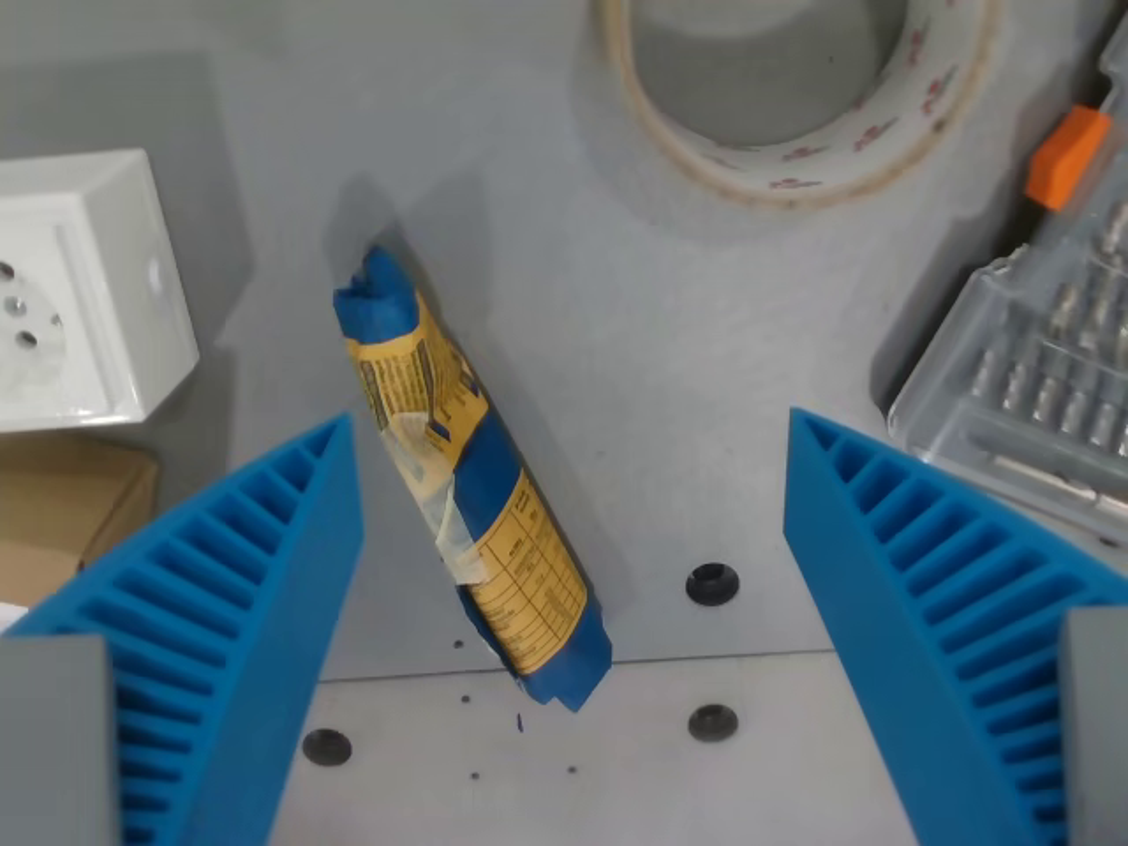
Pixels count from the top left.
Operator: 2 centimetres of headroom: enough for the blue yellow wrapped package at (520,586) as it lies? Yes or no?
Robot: no
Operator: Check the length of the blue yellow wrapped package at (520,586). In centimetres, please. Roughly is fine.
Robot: 15 centimetres
